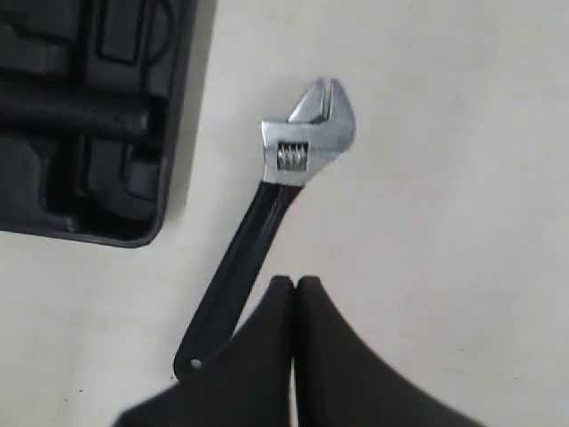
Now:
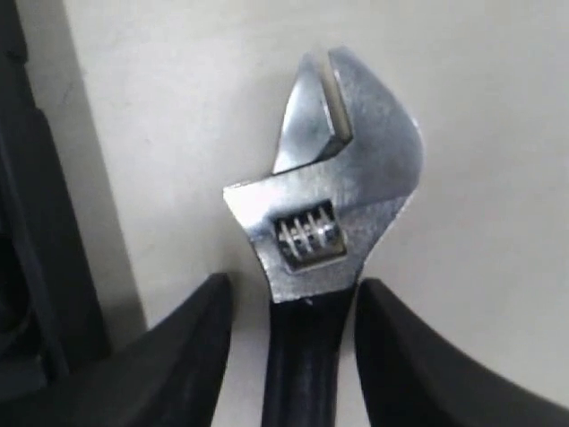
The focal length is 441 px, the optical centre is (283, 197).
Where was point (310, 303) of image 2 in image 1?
[280, 188]
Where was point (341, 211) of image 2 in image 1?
[311, 149]
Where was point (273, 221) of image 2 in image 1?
[279, 143]
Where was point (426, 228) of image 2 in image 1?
[343, 173]
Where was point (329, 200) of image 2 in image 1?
[307, 142]
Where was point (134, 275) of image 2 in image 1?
[198, 147]
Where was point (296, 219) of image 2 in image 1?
[289, 146]
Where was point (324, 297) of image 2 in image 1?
[287, 187]
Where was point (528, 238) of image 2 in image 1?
[385, 193]
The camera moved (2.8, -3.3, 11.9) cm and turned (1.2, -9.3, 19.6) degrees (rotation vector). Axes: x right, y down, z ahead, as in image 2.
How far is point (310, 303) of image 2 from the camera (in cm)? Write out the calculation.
Same point in image 1: (280, 188)
Lens distortion: small
Corrected for the turn = (280, 188) rotated by (-1.2, 9.3, -19.6) degrees = (349, 186)
Parallax in y = 186 − 303 = -117 px
Pixels from centre = 186 − 197 = -11 px
Depth = (focal length × move down − pixels from centre × move ahead) ÷ parallax = (441 × (-3.3) − (-11) × 11.9) ÷ (-117) = (-1455.3 − (-130.9)) ÷ (-117) = -1324.4 ÷ (-117) = 11.3 cm
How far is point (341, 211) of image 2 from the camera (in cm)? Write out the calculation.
Same point in image 1: (311, 149)
Lens distortion: small
Corrected for the turn = (311, 149) rotated by (-1.2, 9.3, -19.6) degrees = (366, 138)
Parallax in y = 138 − 211 = -73 px
Pixels from centre = 138 − 197 = -59 px
Depth = (focal length × move down − pixels from centre × move ahead) ÷ parallax = (441 × (-3.3) − (-59) × 11.9) ÷ (-73) = (-1455.3 − (-702.1)) ÷ (-73) = -753.2 ÷ (-73) = 10.3 cm
